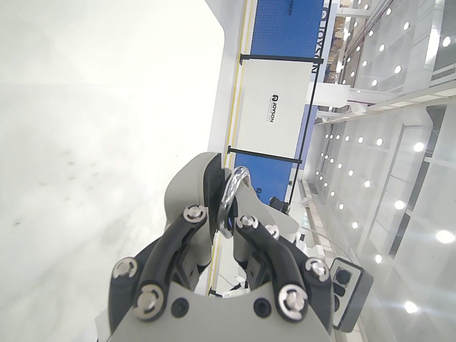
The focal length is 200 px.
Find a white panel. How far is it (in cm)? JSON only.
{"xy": [274, 111], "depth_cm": 293.6}
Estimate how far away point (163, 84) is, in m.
0.336
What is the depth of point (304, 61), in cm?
262.3
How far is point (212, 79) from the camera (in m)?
0.522
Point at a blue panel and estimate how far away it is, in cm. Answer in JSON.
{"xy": [287, 5], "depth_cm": 251.0}
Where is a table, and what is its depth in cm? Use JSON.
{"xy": [93, 78], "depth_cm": 21.6}
